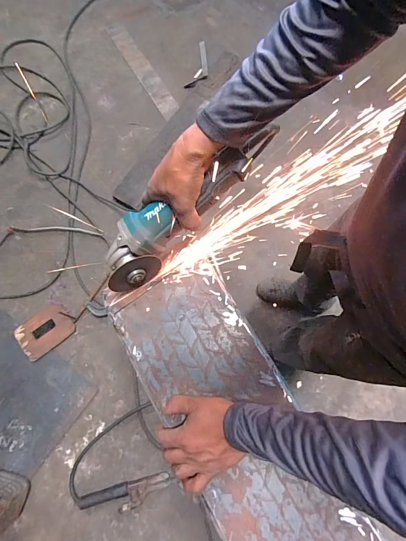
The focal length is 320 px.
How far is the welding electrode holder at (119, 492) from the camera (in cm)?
113.5
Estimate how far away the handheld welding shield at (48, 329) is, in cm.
130.9
